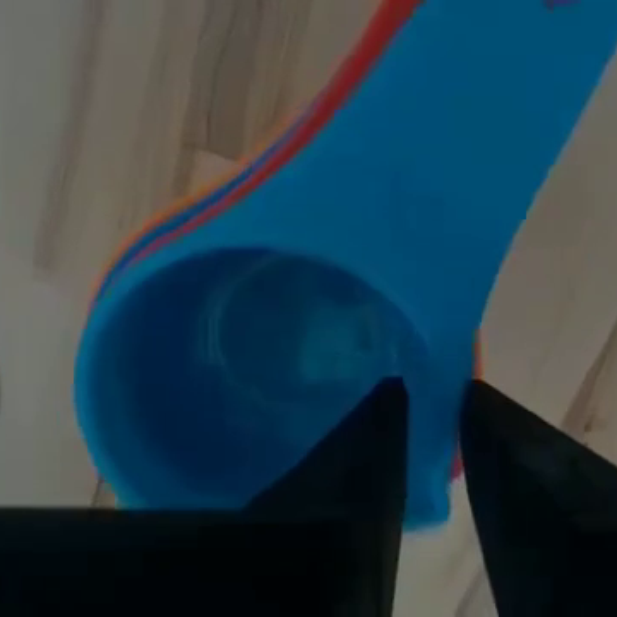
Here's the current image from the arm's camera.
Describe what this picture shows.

A dark gripper reaches toward a blue scoop-like measuring cup stacked on others with orange, dark blue and red edges, on a light wood-look surface.

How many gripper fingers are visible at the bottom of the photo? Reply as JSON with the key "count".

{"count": 2}

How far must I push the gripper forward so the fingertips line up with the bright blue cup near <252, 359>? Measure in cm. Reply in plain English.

The bright blue cup near <252, 359> is 3.6cm ahead.

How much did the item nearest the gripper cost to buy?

The photo can't show what it cost.

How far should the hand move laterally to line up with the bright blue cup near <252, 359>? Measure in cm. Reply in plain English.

From here, 4.7cm to the left.

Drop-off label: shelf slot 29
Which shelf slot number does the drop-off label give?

Slot 29

